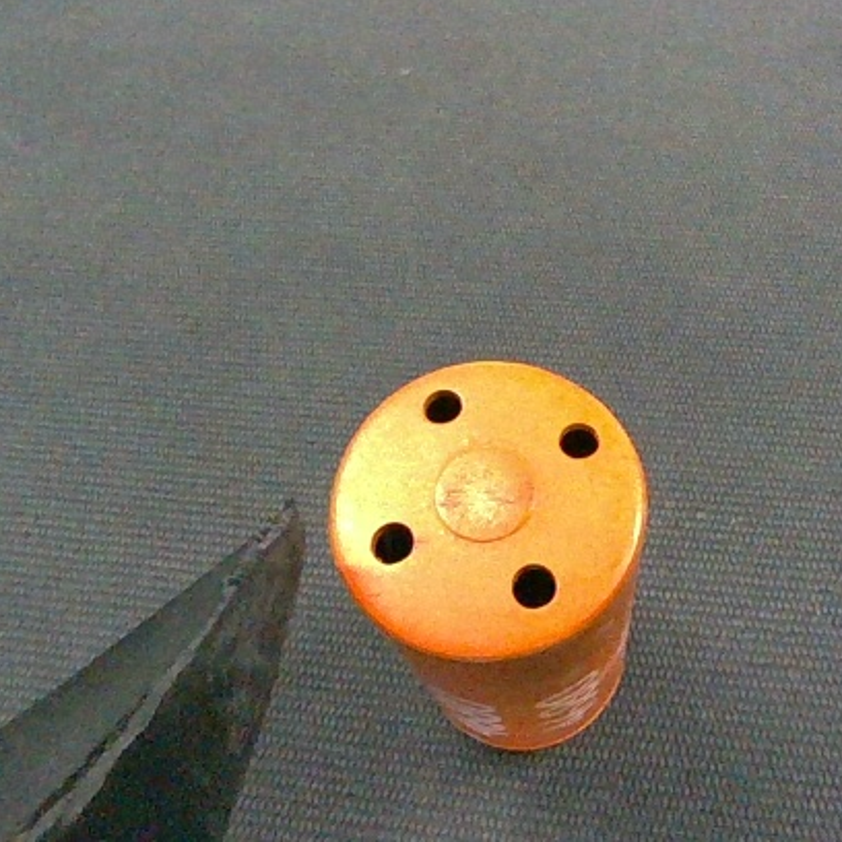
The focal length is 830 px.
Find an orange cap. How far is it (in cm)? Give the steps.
Position in the image: (488, 512)
Edges: (330, 526), (632, 575)
Apparent size = sqrt((632 - 330)^2 + (575 - 526)^2) = 306 px
Physical size ≈ 4.1 cm
Depth = focal length * physical size / apparent size = 830 * 4.1 / 306 = 11.1 cm
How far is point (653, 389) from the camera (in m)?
0.22
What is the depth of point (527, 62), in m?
0.31
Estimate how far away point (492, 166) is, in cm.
27.4
